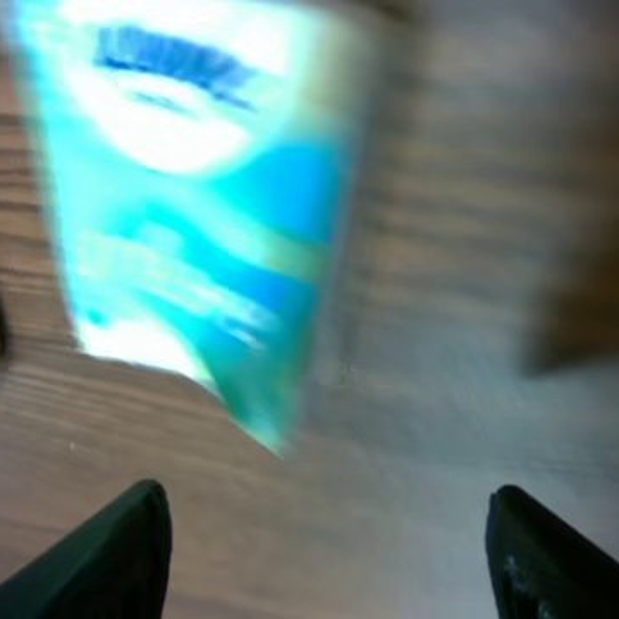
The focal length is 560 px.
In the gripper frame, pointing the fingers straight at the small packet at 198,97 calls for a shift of 23 millimetres left and 64 millimetres up.
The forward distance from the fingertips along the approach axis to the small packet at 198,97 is 28 millimetres.
